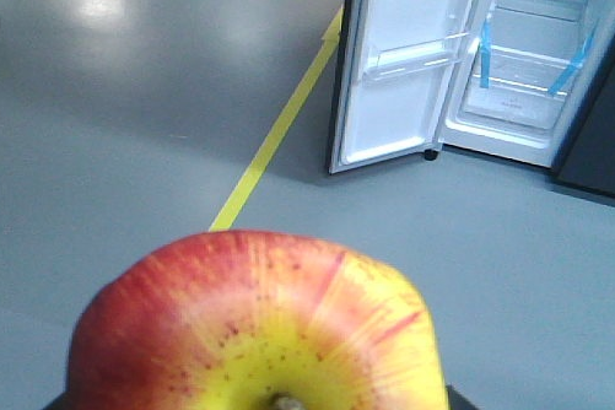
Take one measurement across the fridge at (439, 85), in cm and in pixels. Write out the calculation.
Physical span ≈ 73.1 cm
Edges: (335, 85), (591, 85)
Span in pixels = 591 - 335 = 256 px
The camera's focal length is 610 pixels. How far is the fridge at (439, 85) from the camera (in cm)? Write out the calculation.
Depth = focal length * physical span / span in pixels = 610 * 73.1 / 256 = 174.2 cm
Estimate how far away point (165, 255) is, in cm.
10.9
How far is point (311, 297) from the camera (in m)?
0.102
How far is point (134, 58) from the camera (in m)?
2.377
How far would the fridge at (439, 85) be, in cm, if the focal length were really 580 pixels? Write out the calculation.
Depth = focal length * physical span / span in pixels = 580 * 73.1 / 256 = 165.6 cm
